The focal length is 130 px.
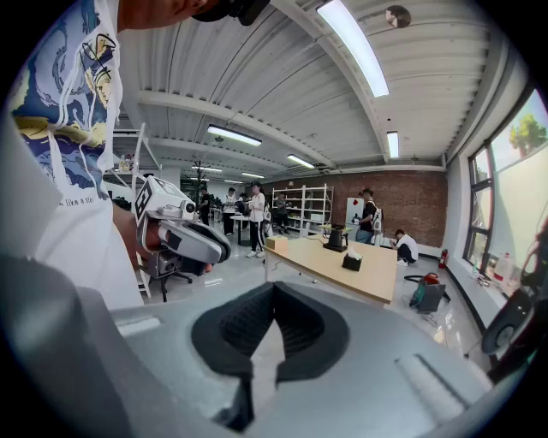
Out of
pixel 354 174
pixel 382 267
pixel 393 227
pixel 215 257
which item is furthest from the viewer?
pixel 354 174

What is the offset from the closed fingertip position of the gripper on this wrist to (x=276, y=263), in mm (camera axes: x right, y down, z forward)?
(21, 813, 2306)

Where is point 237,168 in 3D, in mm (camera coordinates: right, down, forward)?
(-1725, -2292, 5556)

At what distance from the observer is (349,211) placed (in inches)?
163.21

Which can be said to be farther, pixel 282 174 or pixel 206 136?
pixel 282 174

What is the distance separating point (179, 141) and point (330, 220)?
5735mm

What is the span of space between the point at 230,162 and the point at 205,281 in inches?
185.30

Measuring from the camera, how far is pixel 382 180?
334.6 cm

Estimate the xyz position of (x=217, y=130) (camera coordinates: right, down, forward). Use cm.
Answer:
(-109.0, -166.8, 205.8)

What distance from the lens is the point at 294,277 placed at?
2019 millimetres

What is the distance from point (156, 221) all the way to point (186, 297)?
172.2cm

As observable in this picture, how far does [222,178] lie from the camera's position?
554.6 cm

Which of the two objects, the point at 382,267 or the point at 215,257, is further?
the point at 382,267

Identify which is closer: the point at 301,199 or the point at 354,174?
the point at 354,174

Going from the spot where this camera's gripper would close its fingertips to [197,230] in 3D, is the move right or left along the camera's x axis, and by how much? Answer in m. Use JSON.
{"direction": "left", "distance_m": 0.125}

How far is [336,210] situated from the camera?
15.146ft

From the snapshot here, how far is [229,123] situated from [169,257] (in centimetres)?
318.4

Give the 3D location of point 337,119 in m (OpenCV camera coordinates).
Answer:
(1.207, -1.918, 1.998)

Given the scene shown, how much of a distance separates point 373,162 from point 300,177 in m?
3.091

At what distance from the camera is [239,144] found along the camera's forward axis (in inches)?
135.61

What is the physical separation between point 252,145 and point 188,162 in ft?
10.333

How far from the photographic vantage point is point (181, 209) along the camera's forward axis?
0.627 feet

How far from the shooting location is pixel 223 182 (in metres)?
5.763

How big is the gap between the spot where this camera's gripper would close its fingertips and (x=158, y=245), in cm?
18.1

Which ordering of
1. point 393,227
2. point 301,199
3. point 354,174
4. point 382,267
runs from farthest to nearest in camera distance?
point 301,199 → point 354,174 → point 393,227 → point 382,267

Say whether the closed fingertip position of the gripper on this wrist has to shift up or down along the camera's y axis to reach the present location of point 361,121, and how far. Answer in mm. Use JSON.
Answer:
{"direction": "up", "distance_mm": 1930}

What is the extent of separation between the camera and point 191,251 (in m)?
0.141
